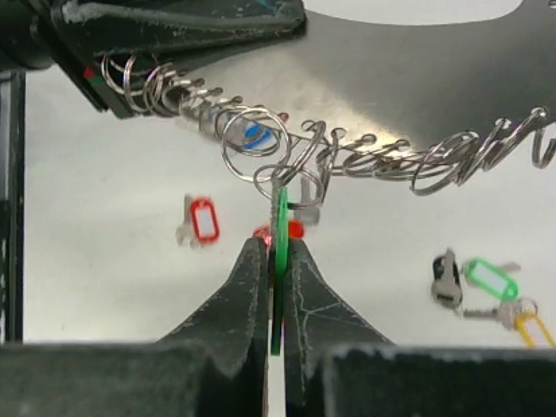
Operator: 0.08 metres — is point 463,81 closer than that to the camera? (yes/no)
Robot: No.
Operator: What is the direct line distance between point 342,209 and point 321,246? Measure in meters. Leave out the unit.
Robot: 0.045
Operator: Distance of point 342,209 from the lens? Measure in meters. Leave out the unit.
Robot: 0.499
Operator: Looking at this photo, what's the depth of point 364,296? Measure in meters. Leave out the unit.
Robot: 0.457
Operator: I'd like to know the distance between point 27,277 and point 463,81. Measure in meters. Leave out the unit.
Robot: 0.432
Operator: How far away does point 321,246 sit from the point where this was shot? Measure in meters. Leave out the unit.
Robot: 0.480
